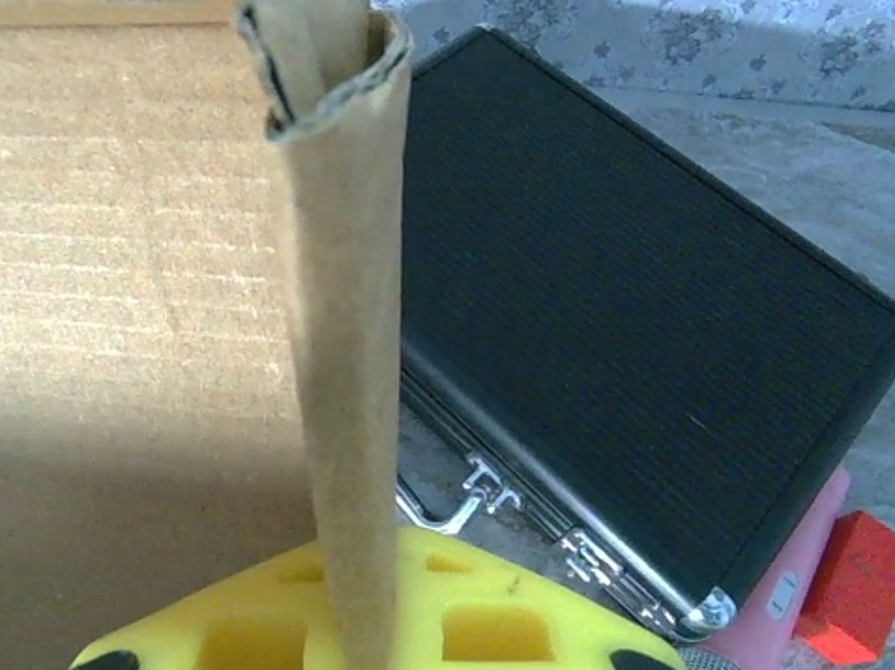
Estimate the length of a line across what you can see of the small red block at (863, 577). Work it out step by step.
Real span ~ 6.8 cm
Opposite edges: (829, 663), (885, 524)
Span in pixels = sqrt((885 - 829)**2 + (663 - 524)**2) = 150 px
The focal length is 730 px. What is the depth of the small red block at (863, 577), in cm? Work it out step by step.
Distance from the camera = focal length * real span / span in pixels = 730 * 6.8 / 150 = 33.1 cm
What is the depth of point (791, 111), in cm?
53.1
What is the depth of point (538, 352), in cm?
33.0
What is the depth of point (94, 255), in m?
0.08
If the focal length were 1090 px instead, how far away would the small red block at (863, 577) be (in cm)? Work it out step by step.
Distance from the camera = focal length * real span / span in pixels = 1090 * 6.8 / 150 = 49.4 cm
